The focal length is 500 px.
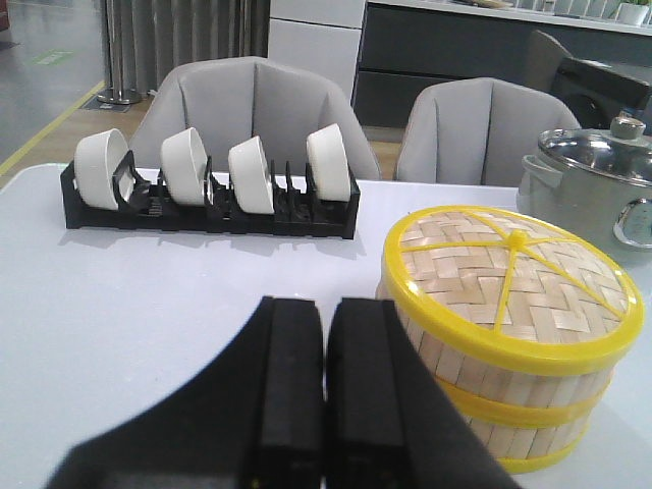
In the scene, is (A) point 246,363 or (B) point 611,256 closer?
(A) point 246,363

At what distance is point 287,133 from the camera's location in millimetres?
1036

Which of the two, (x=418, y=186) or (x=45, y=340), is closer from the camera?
(x=45, y=340)

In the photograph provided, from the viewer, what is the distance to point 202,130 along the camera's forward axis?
100.1cm

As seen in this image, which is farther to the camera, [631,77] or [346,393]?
[631,77]

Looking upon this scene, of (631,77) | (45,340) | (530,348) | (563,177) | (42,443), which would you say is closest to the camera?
(530,348)

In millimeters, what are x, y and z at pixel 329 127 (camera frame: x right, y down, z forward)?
(4, -138, 732)

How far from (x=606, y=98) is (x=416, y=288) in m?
2.015

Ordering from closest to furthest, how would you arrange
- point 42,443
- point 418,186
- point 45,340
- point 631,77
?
point 42,443 → point 45,340 → point 418,186 → point 631,77

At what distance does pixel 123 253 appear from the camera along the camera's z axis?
653 mm

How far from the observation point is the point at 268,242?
71.4 centimetres

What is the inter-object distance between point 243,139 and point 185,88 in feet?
0.489

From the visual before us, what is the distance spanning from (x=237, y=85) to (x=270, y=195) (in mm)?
390

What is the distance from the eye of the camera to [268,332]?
97 mm

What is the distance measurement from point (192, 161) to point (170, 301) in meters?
0.205

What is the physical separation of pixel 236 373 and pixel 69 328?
50.9 cm

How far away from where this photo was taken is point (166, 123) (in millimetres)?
943

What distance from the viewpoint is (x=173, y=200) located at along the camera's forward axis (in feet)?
2.374

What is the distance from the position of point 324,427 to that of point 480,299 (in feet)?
1.123

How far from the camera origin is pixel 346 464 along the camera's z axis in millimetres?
71

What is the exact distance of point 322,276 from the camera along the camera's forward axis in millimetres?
655

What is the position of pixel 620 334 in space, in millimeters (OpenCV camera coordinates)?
(225, 86, 386)

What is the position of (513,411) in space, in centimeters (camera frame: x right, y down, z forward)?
(14.3, 14.5, 38.6)
